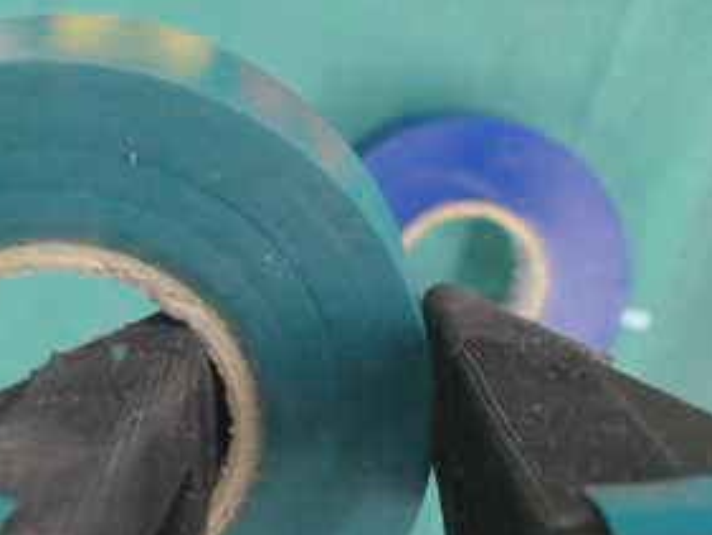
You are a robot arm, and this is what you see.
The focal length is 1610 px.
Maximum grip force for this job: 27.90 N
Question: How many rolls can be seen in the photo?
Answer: There are two rolls in the photo.

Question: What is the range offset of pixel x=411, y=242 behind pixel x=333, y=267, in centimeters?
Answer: 23.8 cm

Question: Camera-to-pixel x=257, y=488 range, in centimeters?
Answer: 15.5 cm

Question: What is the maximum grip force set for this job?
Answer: The maximum grip force is 27.90 N.

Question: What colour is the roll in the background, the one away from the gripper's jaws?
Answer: The roll in the background is blue-purple.

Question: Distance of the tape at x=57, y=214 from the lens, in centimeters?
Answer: 14.2 cm

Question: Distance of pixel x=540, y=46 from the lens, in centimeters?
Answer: 38.0 cm

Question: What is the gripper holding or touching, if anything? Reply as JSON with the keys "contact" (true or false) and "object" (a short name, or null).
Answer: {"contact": true, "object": "teal roll of tape"}

